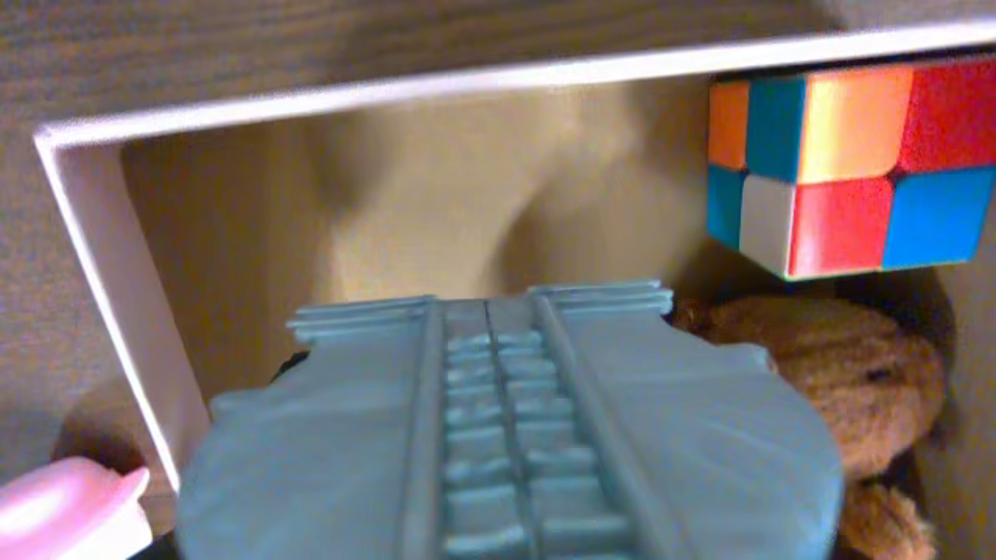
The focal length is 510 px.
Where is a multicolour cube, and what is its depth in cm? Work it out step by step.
Location: (852, 150)
Opposite edges: (845, 69), (861, 272)
Size in pixels = √((861 - 845)² + (272 - 69)²) = 204 px
Physical size ≈ 5.0 cm
Distance from the camera = focal length · physical size / size in pixels = 510 · 5.0 / 204 = 12.5 cm
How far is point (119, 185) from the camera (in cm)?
16.5
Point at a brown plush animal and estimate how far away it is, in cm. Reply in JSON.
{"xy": [862, 367], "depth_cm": 13.0}
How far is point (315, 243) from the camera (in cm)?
17.7
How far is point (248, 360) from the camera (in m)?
0.192
